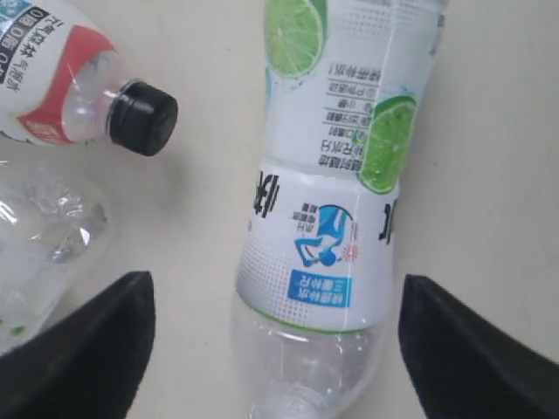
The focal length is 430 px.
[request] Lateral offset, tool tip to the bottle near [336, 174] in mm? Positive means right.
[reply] +20
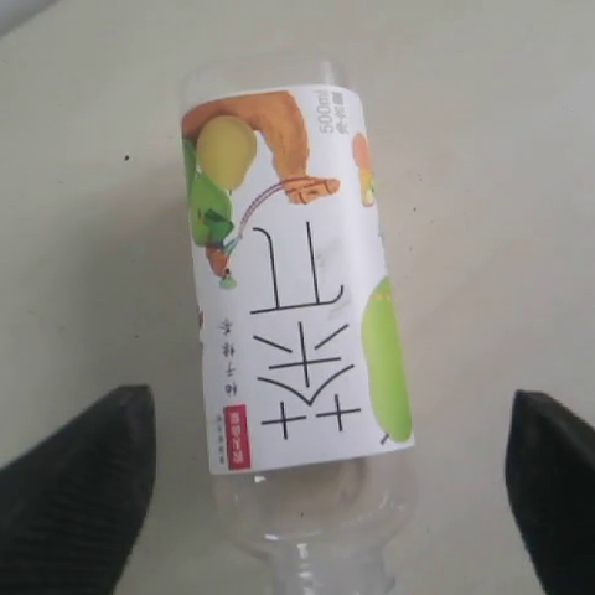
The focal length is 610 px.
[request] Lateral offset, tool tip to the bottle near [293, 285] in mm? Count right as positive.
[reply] -13
